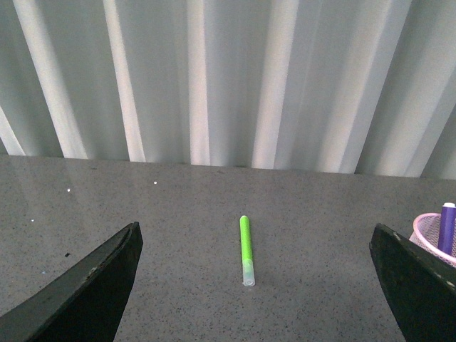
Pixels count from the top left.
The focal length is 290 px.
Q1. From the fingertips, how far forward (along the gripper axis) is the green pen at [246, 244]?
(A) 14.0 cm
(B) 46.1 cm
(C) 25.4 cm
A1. C

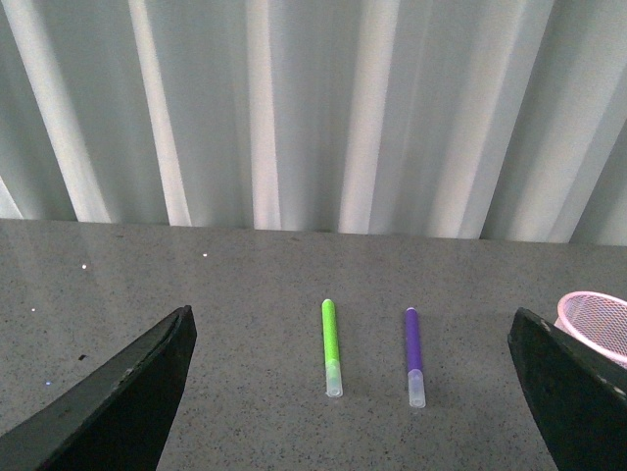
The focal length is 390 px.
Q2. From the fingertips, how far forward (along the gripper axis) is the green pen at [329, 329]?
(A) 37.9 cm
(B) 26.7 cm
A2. B

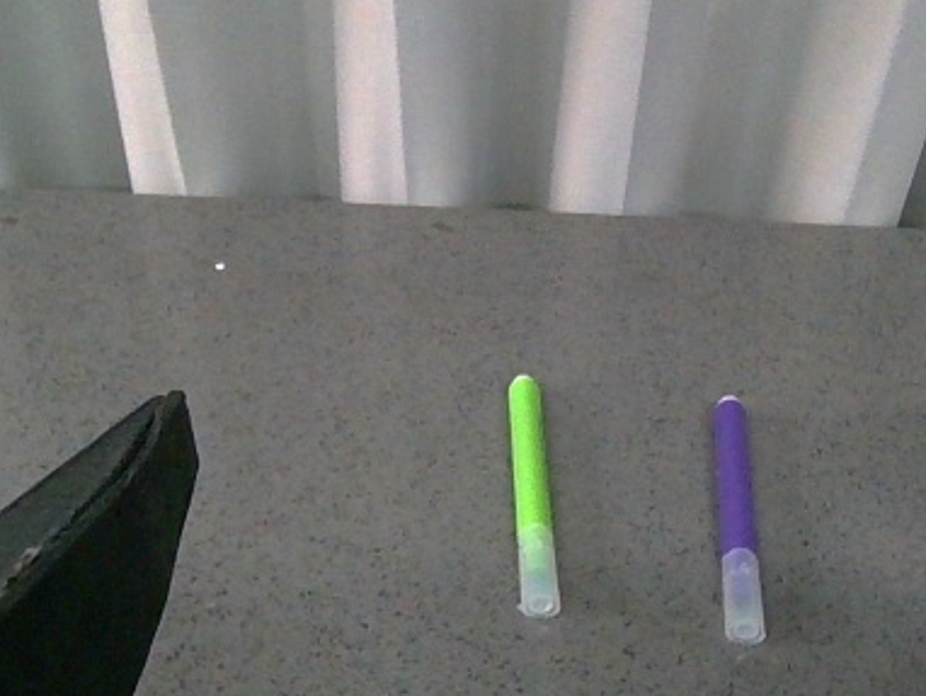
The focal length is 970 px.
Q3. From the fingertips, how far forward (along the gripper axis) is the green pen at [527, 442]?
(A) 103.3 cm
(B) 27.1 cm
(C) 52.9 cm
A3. B

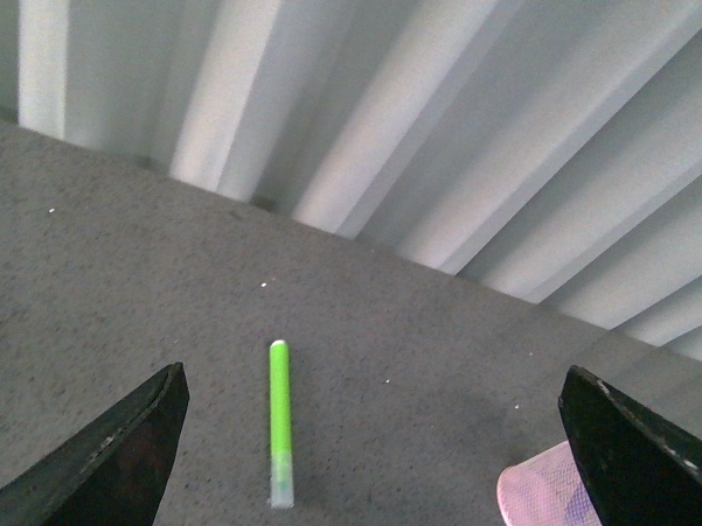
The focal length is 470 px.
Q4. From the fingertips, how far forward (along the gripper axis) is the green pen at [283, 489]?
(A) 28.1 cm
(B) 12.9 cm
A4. B

